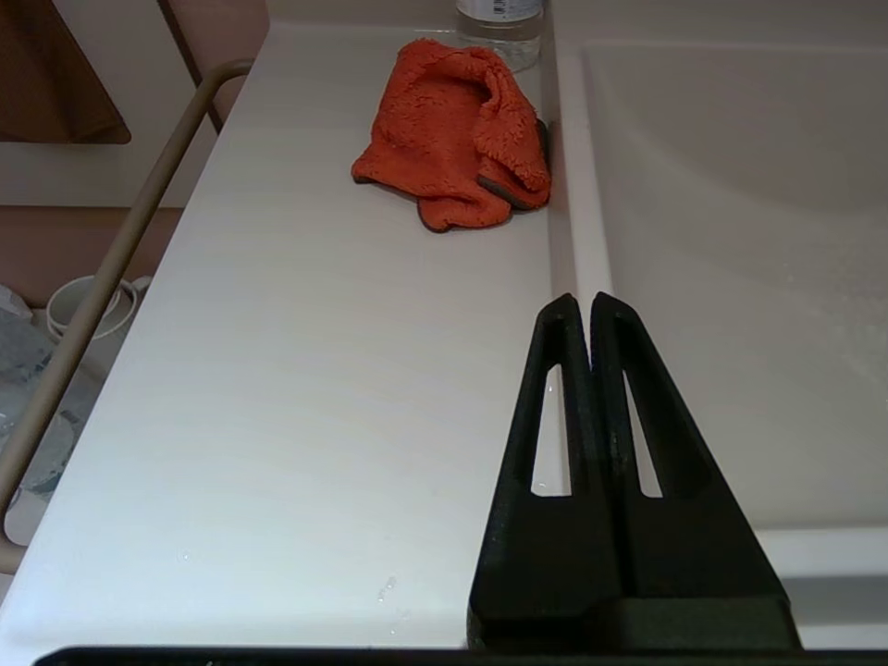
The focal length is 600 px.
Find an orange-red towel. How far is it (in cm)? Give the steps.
Location: (454, 151)
Edge pixels: (431, 228), (500, 60)
Apparent size = sqrt((500 - 431)^2 + (228 - 60)^2) = 182 px
Physical size: about 10.6 cm
Distance = focal length * physical size / apparent size = 600 * 10.6 / 182 = 34.9 cm
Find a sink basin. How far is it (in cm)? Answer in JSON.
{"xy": [804, 174], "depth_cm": 45.1}
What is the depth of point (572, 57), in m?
0.389
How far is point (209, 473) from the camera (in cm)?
26.3
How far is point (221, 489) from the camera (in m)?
0.259
